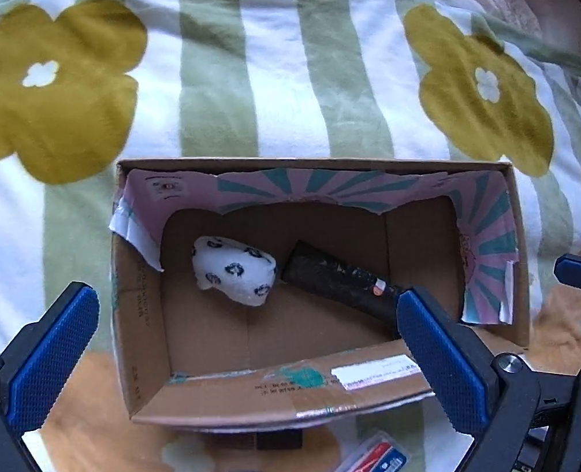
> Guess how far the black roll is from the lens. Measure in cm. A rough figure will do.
32
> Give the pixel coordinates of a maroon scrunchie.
No maroon scrunchie in this image.
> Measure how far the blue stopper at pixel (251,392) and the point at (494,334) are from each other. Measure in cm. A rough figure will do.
Not visible.
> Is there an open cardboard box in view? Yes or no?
Yes.
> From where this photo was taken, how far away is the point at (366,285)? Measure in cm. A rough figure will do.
32
